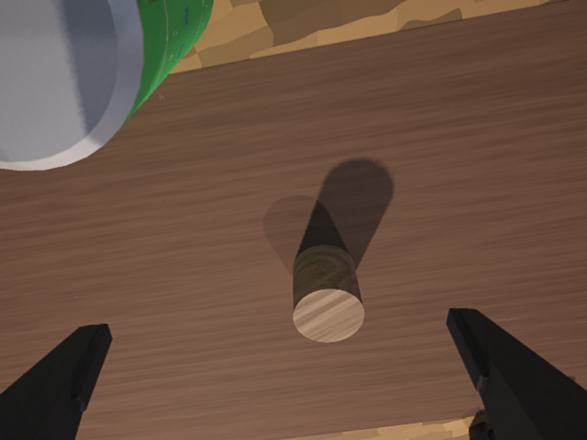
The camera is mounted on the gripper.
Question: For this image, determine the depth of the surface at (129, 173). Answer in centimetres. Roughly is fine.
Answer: Its depth is about 24cm.

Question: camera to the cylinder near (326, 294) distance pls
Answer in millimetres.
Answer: The camera is 235mm from the cylinder near (326, 294).

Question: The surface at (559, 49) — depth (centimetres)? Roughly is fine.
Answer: Maybe 21cm.

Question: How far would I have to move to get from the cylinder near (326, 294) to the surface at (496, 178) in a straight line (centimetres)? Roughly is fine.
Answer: I get 11cm.

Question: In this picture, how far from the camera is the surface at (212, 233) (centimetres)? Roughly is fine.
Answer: It's 26cm away.

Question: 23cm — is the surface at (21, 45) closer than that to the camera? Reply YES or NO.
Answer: YES

